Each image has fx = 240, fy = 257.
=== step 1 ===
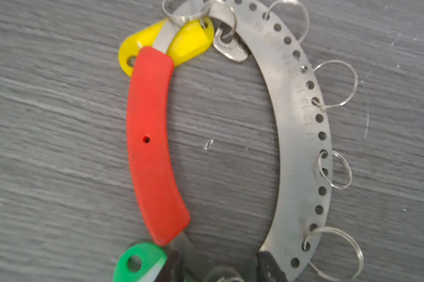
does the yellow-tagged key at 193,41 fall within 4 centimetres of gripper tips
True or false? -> false
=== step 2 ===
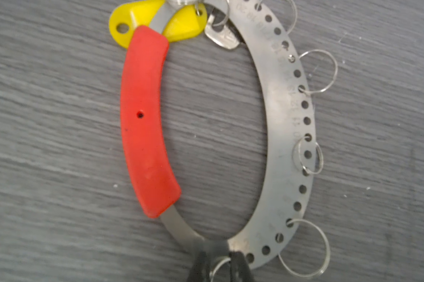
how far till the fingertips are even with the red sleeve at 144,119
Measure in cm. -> Close to 3.4 centimetres.
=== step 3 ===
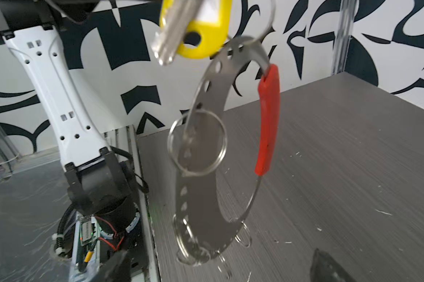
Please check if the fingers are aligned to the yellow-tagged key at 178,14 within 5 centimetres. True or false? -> false
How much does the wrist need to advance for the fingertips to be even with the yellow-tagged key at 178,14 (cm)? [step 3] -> 2.2 centimetres along the approach axis.
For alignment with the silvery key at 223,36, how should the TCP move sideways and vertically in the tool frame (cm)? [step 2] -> Translate 0.3 centimetres to the right and 6.8 centimetres up.
